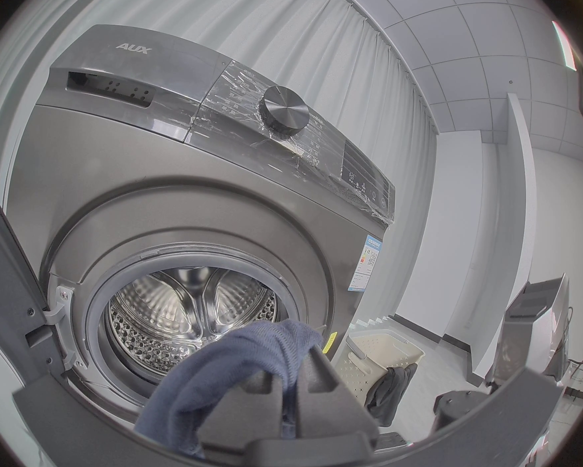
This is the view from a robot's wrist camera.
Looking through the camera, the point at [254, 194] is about 18.0 cm away.
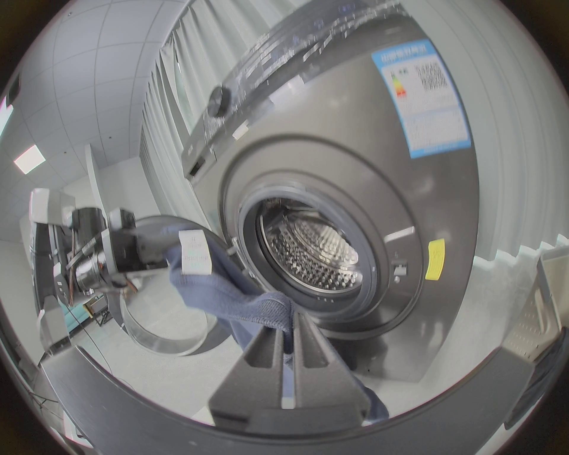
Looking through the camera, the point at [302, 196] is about 21.8 cm away.
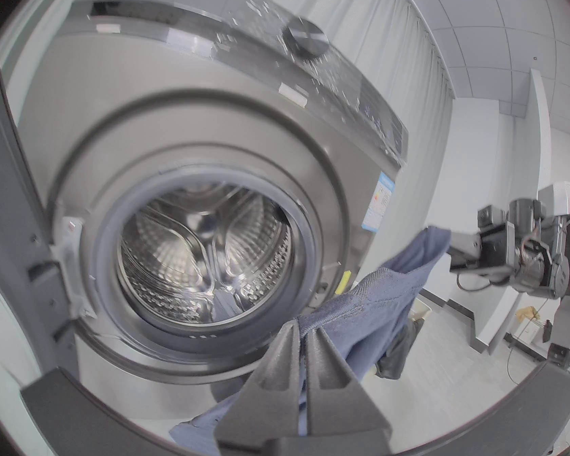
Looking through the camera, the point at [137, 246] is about 40.0 cm away.
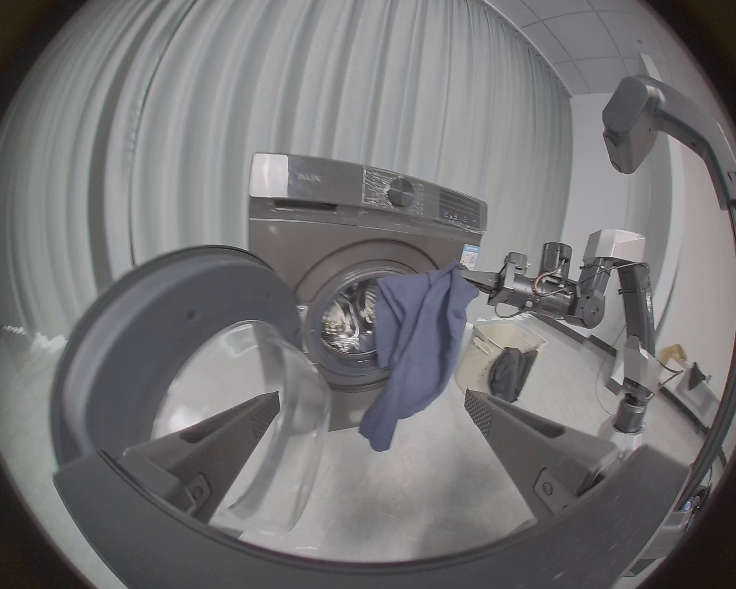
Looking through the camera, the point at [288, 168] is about 30.4 cm away.
